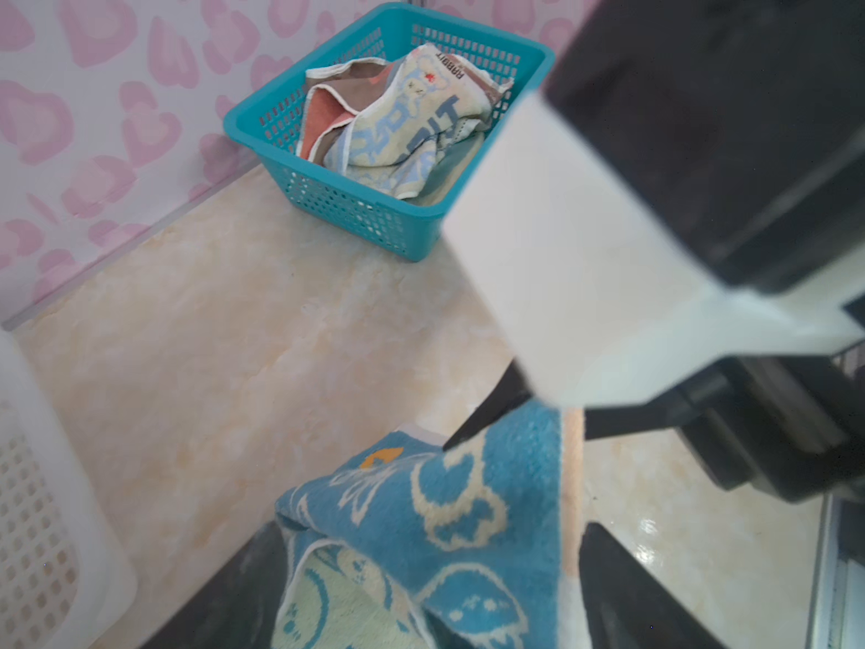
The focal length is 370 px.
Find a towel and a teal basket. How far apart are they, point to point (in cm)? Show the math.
Towel: at (385, 116), depth ≈ 43.7 cm
Teal basket: at (263, 123), depth ≈ 41.6 cm
Offset across the image ≈ 13.5 cm
Depth offset = 43.7 − 41.6 = 2.1 cm
Total distance = √(offset across the image² + depth offset²) = √(13.5² + 2.1²) = 13.7 cm
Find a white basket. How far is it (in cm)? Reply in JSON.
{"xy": [23, 580], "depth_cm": 26.6}
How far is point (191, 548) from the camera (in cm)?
28.6
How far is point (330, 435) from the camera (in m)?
0.333
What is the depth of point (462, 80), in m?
0.473
